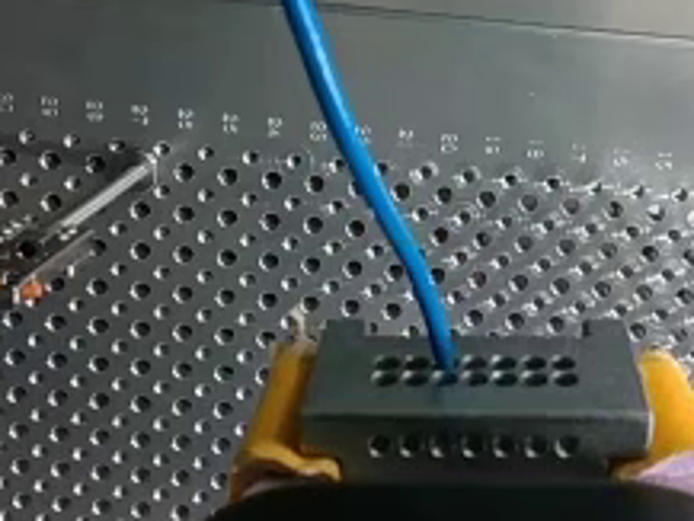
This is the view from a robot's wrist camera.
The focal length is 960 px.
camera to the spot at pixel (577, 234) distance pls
approx. 44.5 cm
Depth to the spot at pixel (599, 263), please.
approx. 44.8 cm
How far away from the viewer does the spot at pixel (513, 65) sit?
approx. 42.3 cm
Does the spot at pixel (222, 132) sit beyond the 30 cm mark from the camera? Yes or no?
yes
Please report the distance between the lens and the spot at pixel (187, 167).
approx. 46.0 cm
